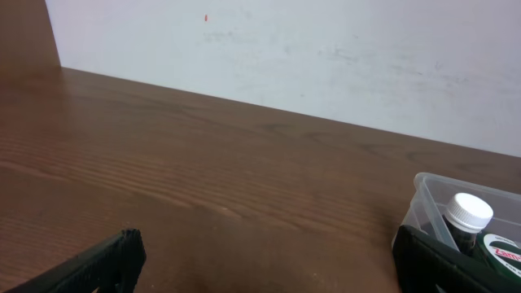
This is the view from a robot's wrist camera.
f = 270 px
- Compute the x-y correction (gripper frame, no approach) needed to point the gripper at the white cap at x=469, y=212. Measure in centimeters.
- right: 17.3cm, then down: 7.3cm
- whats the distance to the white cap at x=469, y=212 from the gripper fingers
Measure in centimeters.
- 21.4cm
